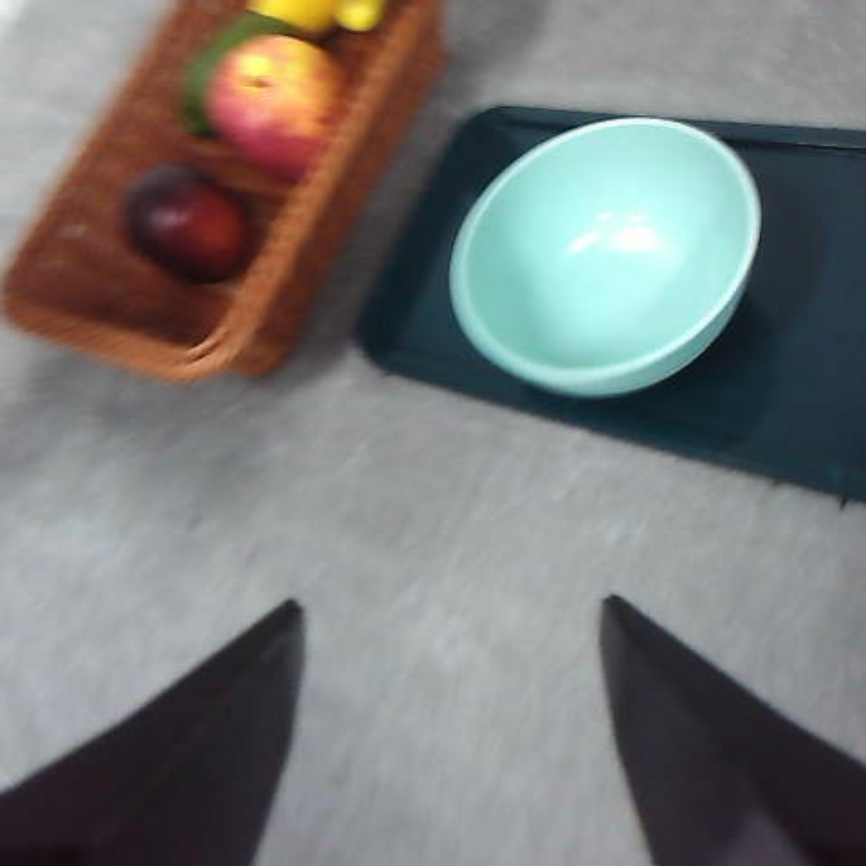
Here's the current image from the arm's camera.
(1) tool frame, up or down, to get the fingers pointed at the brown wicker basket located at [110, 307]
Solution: down
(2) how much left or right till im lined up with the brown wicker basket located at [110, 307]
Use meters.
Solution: left 0.206 m
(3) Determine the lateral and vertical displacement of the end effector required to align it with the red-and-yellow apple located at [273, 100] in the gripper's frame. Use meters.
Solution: left 0.091 m and up 0.079 m
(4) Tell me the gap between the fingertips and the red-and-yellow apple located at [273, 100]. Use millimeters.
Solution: 375 mm
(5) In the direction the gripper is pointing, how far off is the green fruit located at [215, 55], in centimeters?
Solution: 40.6 cm
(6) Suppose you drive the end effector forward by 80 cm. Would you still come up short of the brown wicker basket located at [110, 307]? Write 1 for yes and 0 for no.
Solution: 0
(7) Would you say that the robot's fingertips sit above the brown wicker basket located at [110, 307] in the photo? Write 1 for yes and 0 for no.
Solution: 0
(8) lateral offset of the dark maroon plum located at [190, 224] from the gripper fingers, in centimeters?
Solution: left 13.6 cm
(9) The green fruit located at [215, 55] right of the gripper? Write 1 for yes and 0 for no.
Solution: 0
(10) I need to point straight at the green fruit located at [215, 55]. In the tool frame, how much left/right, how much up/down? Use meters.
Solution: left 0.132 m and up 0.103 m
